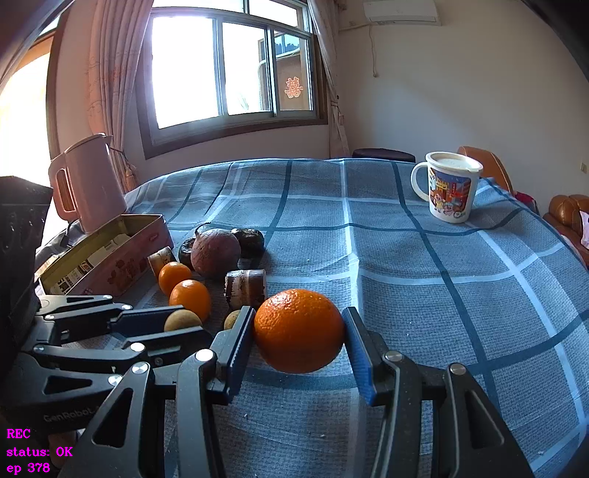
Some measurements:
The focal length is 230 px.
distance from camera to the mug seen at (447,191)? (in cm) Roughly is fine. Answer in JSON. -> {"answer_cm": 27}
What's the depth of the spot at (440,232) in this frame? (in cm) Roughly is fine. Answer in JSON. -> {"answer_cm": 27}
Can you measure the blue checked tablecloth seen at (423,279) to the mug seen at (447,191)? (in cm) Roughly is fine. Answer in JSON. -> {"answer_cm": 17}
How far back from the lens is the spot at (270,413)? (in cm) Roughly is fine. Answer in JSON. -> {"answer_cm": 11}
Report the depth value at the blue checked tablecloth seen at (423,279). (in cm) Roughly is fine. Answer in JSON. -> {"answer_cm": 20}
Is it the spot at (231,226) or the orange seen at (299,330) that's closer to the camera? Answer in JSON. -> {"answer": "orange seen at (299,330)"}
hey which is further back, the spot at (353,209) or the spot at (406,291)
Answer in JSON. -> {"answer": "spot at (353,209)"}
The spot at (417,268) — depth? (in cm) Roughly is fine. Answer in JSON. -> {"answer_cm": 21}
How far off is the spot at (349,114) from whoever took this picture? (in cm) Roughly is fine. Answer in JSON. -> {"answer_cm": 216}
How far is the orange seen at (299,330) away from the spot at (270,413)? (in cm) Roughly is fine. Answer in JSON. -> {"answer_cm": 7}
